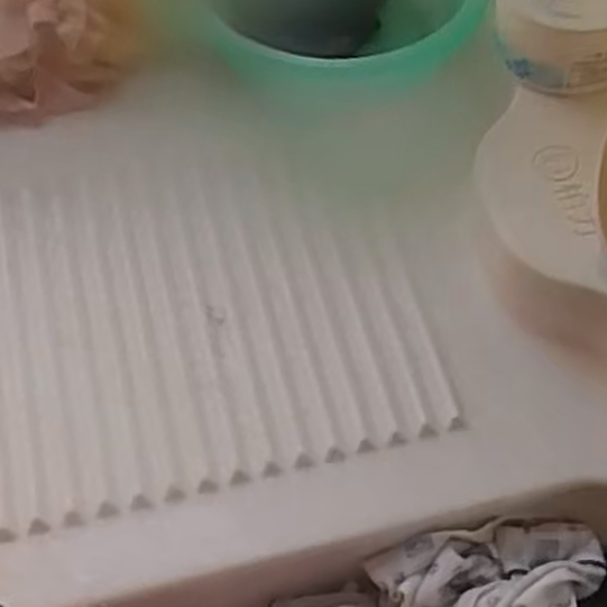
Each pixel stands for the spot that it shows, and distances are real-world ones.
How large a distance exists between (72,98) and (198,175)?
0.118 meters

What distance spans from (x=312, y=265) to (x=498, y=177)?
0.437ft

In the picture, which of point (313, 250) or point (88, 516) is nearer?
point (88, 516)

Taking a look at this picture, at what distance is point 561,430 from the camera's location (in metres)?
0.517

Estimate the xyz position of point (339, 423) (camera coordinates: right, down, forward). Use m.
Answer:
(0.022, 0.072, 0.529)

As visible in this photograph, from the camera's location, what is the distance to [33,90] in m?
0.664

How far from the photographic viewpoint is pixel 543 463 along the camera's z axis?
51.4 centimetres

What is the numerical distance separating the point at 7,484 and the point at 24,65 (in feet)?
1.044

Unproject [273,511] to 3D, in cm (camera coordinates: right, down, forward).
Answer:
(-1.7, 12.0, 50.7)

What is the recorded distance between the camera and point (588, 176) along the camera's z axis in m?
0.551

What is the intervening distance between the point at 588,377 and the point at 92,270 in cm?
32.2

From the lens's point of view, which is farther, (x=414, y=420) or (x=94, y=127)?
(x=94, y=127)

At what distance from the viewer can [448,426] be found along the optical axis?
0.529 m

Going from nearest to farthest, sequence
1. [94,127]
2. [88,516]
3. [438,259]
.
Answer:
[88,516], [438,259], [94,127]

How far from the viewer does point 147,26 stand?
681 millimetres

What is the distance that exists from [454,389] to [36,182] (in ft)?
1.070

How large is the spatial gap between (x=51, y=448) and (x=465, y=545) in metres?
0.253

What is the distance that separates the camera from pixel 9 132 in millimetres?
669

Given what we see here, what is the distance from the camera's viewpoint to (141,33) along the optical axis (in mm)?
682

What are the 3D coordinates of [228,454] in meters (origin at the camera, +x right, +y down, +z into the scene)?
(-0.044, 0.090, 0.522)

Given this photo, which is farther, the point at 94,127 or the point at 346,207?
the point at 94,127

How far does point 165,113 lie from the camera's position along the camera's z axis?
2.203 ft

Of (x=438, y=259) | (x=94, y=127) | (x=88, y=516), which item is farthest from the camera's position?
(x=94, y=127)
